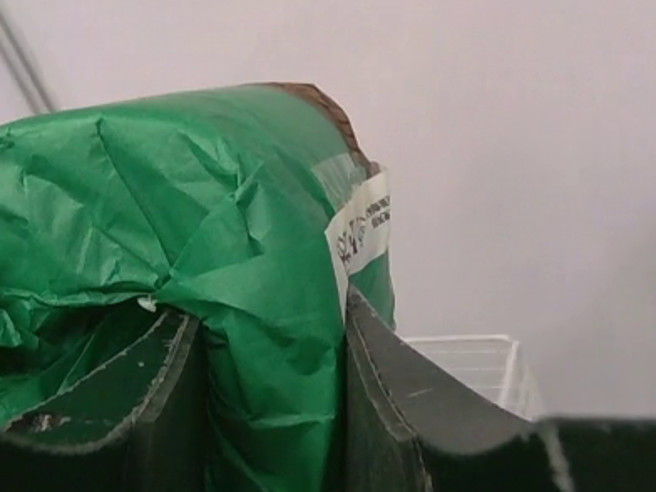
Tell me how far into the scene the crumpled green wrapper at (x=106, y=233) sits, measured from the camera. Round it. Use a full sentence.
Along the camera's viewing axis, the crumpled green wrapper at (x=106, y=233) is 11 cm out.
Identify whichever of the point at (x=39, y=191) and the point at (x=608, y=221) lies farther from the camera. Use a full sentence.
Of the point at (x=39, y=191) and the point at (x=608, y=221), the camera is farther from the point at (x=608, y=221).
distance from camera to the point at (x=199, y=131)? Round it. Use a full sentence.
Looking through the camera, the point at (x=199, y=131) is about 11 cm away.
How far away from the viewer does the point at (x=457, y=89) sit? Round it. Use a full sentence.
The distance between the lens and the point at (x=457, y=89) is 60 cm.
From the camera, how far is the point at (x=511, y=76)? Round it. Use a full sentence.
The estimated depth of the point at (x=511, y=76) from the camera is 57 cm.
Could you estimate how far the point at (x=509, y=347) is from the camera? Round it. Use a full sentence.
The camera's distance to the point at (x=509, y=347) comes out to 36 cm.
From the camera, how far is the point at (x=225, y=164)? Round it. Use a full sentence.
From where the picture was taken, the point at (x=225, y=164) is about 11 cm away.
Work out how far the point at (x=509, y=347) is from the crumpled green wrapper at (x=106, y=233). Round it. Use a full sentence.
In the real scene, the point at (x=509, y=347) and the crumpled green wrapper at (x=106, y=233) are separated by 28 cm, point to point.
